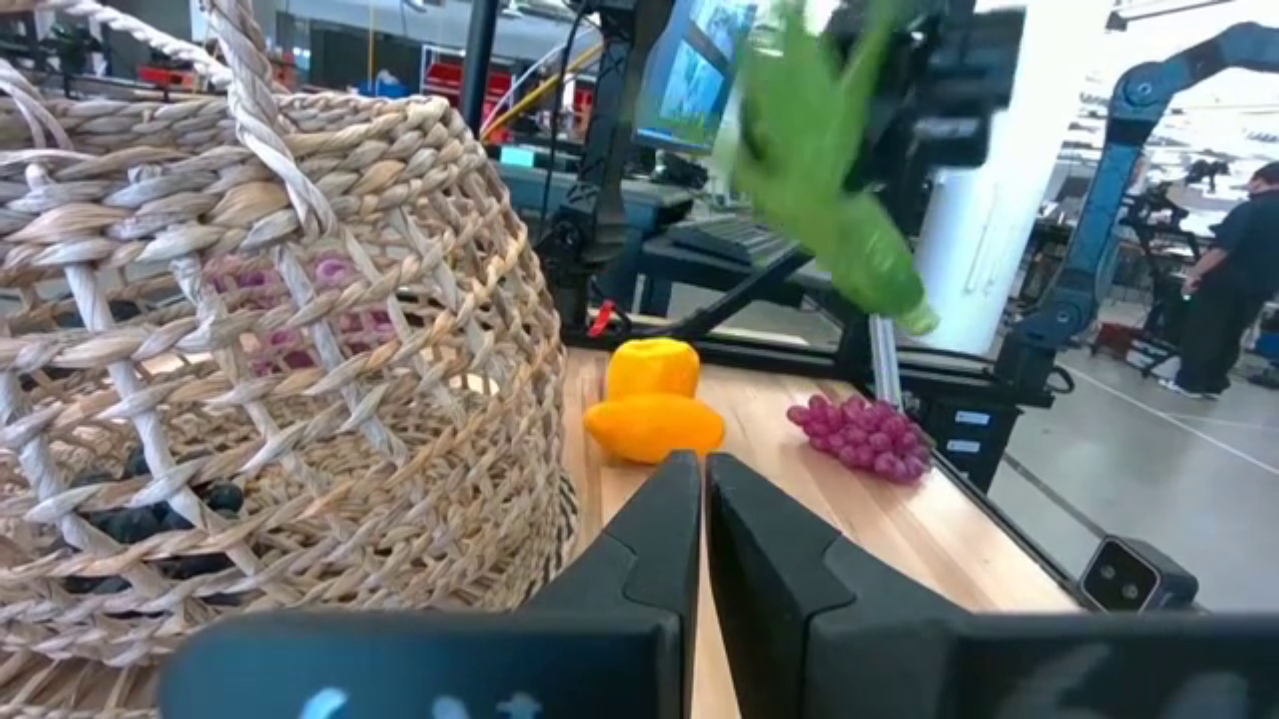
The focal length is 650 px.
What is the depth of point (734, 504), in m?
0.084
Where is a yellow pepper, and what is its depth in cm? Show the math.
Position in the image: (624, 430)
Edges: (586, 428), (724, 428)
Span in the image = 724 - 586 = 138 px
Actual span: about 9.2 cm
Distance = focal length * actual span / span in the image = 650 * 9.2 / 138 = 43.3 cm
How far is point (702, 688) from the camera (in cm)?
27.3
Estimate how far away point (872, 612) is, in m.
0.057
